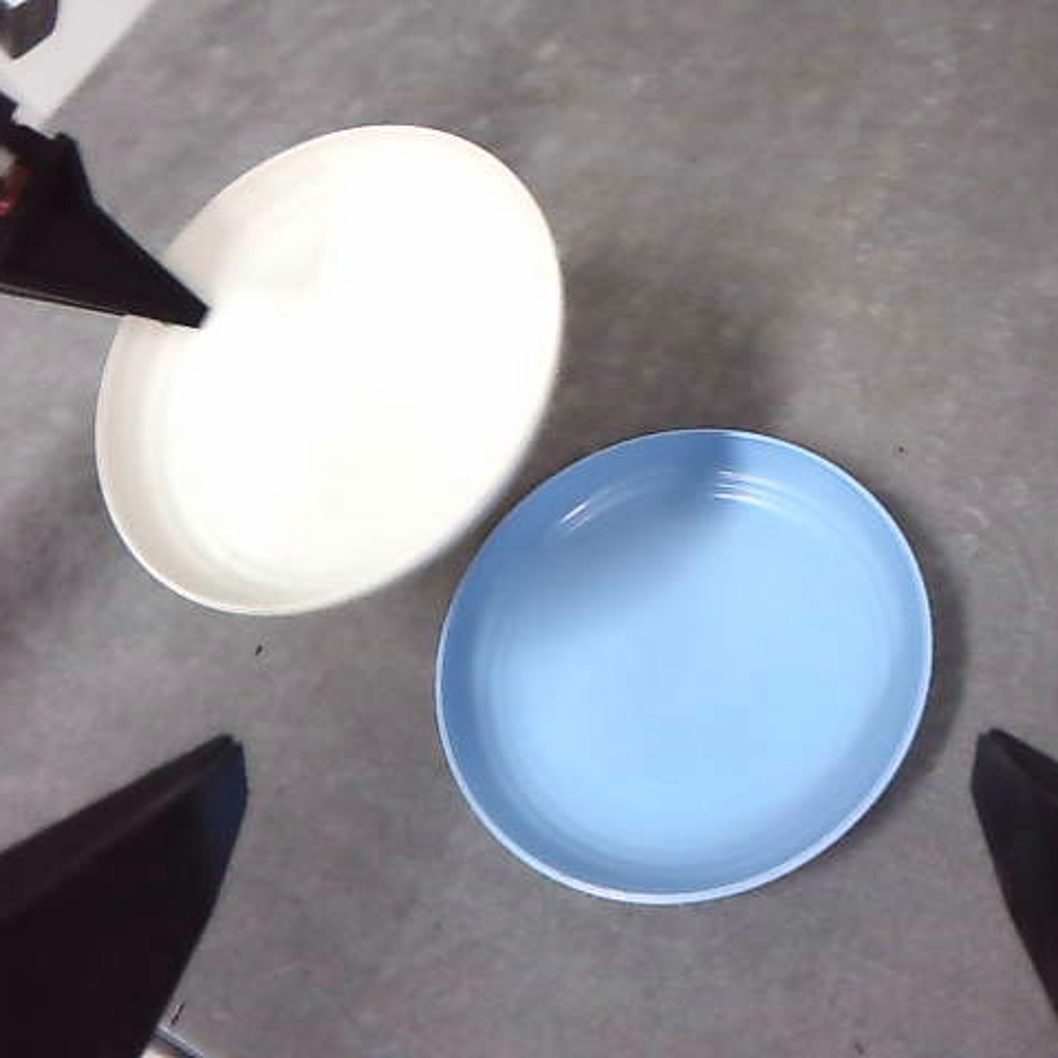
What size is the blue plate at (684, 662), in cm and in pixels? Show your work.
Real span ≈ 19.7 cm
Edges: (437, 667), (933, 667)
Span in pixels = 933 − 437 = 496 px
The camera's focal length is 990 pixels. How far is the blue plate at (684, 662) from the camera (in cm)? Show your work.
Depth = focal length × real span / span in pixels = 990 × 19.7 / 496 = 39.3 cm
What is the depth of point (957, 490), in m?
0.414
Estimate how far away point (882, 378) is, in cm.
45.1
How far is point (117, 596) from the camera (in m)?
0.517
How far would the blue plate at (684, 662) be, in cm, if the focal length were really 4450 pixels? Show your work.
Depth = focal length × real span / span in pixels = 4450 × 19.7 / 496 = 176.7 cm
